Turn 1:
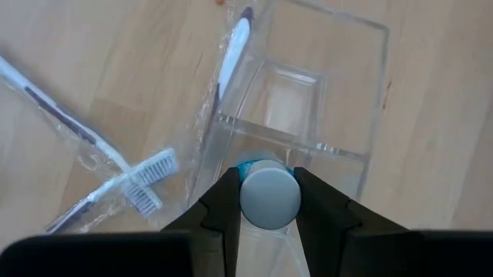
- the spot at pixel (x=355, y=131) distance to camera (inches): 7.1
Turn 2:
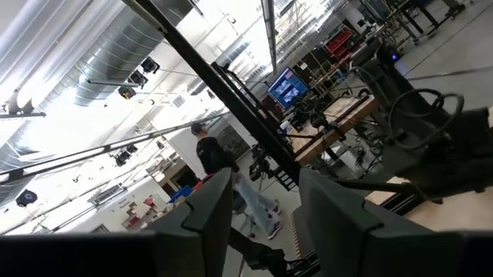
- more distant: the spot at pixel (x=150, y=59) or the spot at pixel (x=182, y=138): spot at pixel (x=182, y=138)
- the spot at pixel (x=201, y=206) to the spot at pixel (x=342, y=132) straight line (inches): 74.7
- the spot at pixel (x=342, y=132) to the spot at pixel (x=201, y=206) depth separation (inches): 69.1
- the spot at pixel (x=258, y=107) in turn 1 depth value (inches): 7.1
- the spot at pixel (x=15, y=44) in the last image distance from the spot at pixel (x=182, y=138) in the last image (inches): 139.3
